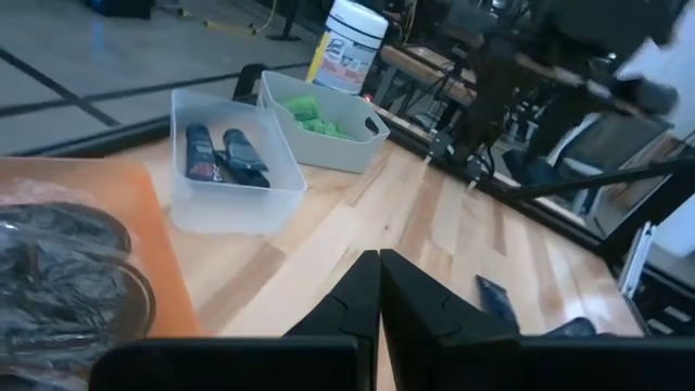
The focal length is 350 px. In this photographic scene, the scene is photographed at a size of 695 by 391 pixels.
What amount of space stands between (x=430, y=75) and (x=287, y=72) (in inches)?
91.27

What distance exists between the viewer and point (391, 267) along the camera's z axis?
90mm

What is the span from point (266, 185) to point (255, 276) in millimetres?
119

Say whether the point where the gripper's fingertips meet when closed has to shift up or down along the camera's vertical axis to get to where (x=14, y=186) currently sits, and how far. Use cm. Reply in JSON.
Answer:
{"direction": "up", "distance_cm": 2.8}

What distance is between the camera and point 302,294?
1.095ft

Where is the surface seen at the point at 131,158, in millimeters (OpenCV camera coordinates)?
(-245, -47, 393)

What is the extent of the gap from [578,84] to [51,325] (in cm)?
38.3

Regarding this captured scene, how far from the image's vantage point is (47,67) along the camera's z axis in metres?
2.050

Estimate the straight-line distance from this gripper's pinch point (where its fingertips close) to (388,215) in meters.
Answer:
0.409

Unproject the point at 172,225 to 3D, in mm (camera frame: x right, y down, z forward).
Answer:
(-172, 25, 338)

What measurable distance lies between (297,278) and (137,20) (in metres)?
3.915

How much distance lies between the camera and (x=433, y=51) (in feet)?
7.873

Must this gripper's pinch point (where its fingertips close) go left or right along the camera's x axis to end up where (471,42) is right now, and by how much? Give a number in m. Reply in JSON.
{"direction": "right", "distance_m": 0.090}

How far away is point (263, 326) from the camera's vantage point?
0.954 ft

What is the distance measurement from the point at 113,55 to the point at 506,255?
300.6 centimetres

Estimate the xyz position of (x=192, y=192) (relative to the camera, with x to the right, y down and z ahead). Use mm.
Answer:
(-137, -6, 306)

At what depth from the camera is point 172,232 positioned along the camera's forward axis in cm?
33.1

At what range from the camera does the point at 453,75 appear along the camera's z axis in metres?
1.921

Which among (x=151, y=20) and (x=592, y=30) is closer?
(x=592, y=30)

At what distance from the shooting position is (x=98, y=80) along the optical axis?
2160 millimetres

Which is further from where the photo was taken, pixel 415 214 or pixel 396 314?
pixel 415 214

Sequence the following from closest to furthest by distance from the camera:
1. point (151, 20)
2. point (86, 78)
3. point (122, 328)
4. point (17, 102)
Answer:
point (122, 328)
point (17, 102)
point (86, 78)
point (151, 20)

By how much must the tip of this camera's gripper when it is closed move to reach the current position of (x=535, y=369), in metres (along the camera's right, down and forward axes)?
(0.009, -0.002, -0.074)

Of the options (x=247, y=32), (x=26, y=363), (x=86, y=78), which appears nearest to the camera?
(x=26, y=363)

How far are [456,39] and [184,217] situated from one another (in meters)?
0.290

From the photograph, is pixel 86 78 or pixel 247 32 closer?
pixel 86 78

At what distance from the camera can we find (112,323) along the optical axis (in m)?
0.203
